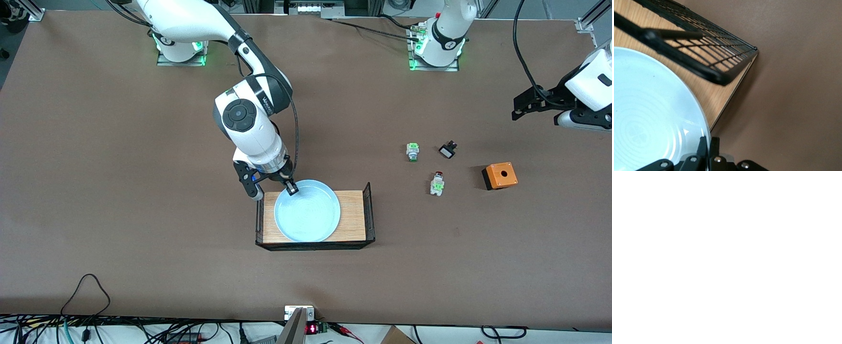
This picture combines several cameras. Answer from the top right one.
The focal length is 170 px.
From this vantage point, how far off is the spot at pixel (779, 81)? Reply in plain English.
Measured from the camera, the spot at pixel (779, 81) is 11.6 in away.
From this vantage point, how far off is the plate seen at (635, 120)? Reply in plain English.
Measured from the camera, the plate seen at (635, 120) is 6.8 in away.
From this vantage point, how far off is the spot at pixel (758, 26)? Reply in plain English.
Measured from the camera, the spot at pixel (758, 26) is 11.0 in away.
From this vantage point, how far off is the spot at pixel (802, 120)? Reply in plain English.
Measured from the camera, the spot at pixel (802, 120) is 11.9 in away.
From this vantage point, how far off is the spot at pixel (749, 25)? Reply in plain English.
Measured from the camera, the spot at pixel (749, 25) is 11.2 in away.
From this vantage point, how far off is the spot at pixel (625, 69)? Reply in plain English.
Measured from the camera, the spot at pixel (625, 69) is 6.2 in away.
